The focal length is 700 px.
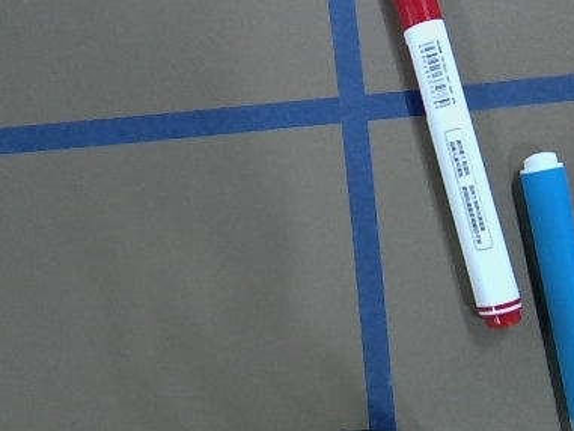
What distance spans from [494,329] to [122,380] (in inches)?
5.52

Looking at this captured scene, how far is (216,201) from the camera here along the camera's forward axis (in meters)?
0.260

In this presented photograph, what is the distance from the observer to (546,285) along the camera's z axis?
0.836ft

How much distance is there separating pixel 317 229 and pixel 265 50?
0.070 metres

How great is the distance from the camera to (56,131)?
259 millimetres

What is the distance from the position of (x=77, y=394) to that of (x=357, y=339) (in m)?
0.106

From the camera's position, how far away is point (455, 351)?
26.1cm

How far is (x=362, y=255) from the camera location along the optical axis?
0.855 ft

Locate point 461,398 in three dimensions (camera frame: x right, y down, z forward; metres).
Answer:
(0.065, 0.068, 0.260)

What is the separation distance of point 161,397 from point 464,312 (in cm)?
11.7

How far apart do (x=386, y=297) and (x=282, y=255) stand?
0.042 metres

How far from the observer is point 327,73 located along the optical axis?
26.2 centimetres

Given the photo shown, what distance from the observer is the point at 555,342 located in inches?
10.30

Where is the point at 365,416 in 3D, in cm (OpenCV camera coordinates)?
(2.9, 7.5, 25.9)

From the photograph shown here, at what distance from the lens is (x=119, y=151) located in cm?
26.0

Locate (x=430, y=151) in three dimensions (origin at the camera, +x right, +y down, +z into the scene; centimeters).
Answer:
(5.4, -2.4, 26.2)

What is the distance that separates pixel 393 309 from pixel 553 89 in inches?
4.03

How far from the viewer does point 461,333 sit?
26.1cm
